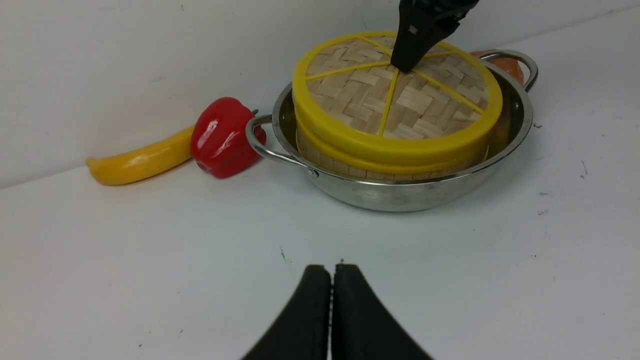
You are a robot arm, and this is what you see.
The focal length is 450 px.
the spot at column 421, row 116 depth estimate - 44.0 cm.
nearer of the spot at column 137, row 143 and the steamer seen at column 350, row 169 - The steamer seen at column 350, row 169.
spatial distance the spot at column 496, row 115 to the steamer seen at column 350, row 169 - 15.2 cm.
